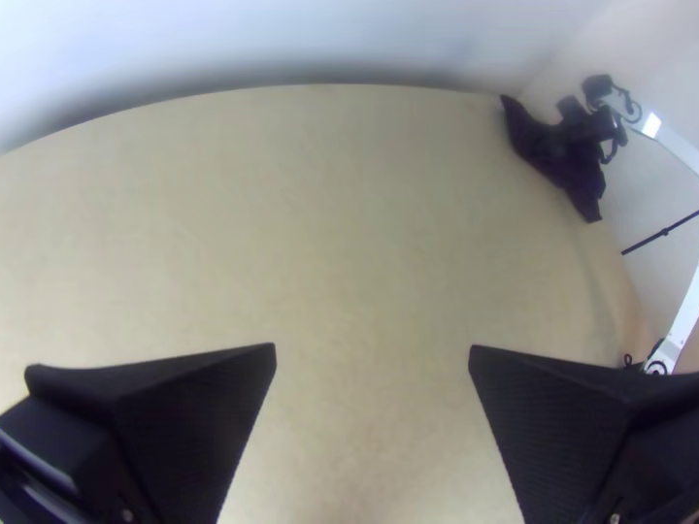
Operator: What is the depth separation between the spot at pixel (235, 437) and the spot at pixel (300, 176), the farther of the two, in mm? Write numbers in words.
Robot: Three hundred seventeen millimetres.
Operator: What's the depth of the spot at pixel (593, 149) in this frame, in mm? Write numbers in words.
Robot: Five hundred thirty-four millimetres.
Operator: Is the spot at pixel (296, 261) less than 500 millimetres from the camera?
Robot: Yes.
